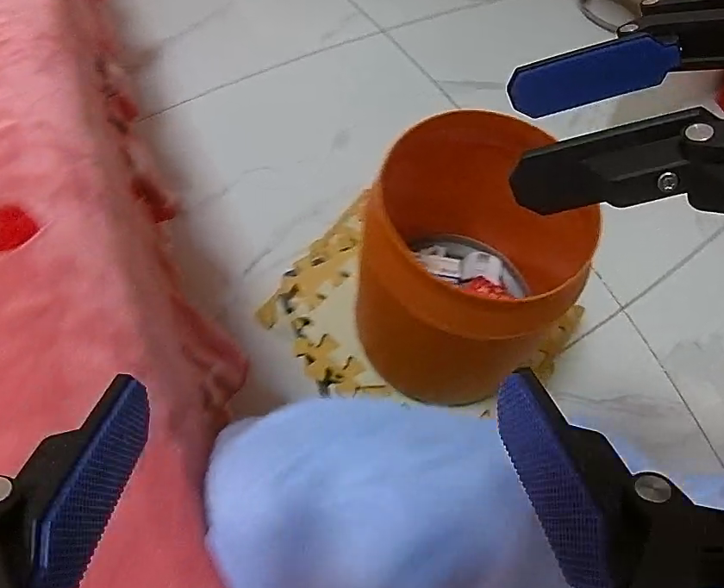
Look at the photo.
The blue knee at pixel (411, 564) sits 18.0 cm from the camera.
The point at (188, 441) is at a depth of 26.2 cm.
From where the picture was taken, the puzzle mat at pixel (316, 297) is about 73.0 cm away.
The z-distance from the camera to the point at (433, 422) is 23.5 cm.
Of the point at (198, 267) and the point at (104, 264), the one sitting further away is the point at (198, 267).
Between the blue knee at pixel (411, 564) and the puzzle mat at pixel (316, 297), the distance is 56.4 cm.
